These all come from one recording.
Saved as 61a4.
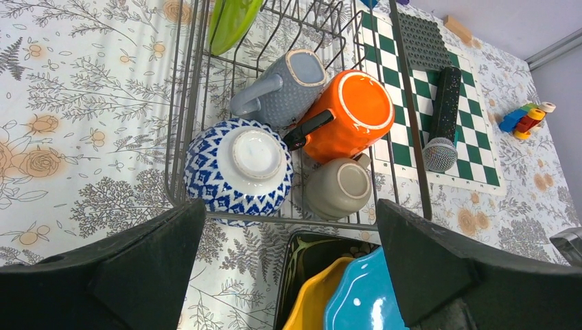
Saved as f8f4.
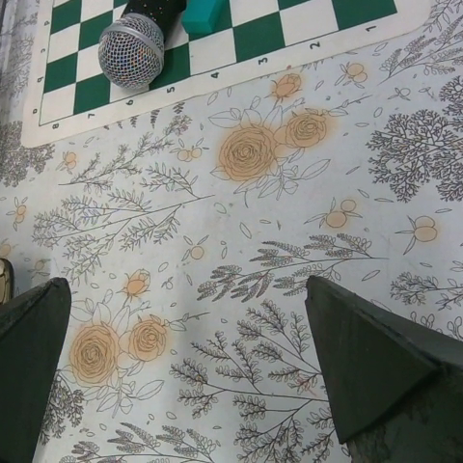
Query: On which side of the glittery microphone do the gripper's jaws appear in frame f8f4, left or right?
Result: Right
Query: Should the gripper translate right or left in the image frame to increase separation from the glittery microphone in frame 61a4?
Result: Left
